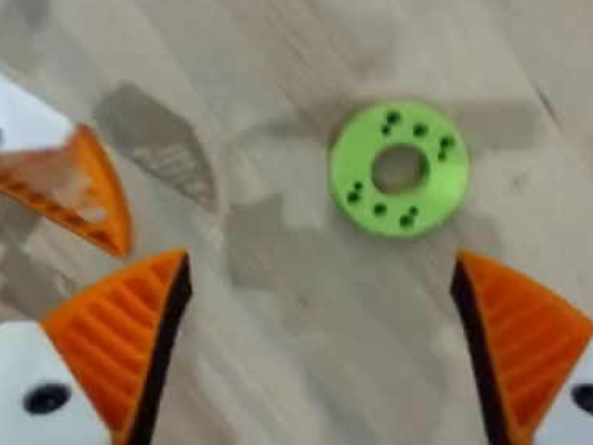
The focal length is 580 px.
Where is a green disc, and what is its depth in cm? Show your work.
Pixel: (405, 124)
Edges: (331, 168), (467, 168)
Size in the image = 467 - 331 = 136 px
Physical size ≈ 8.7 cm
Distance from the camera = focal length × physical size / size in the image = 580 × 8.7 / 136 = 37.1 cm
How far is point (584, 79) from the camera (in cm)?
37.5
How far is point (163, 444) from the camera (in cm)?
44.1
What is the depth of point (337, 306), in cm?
41.3
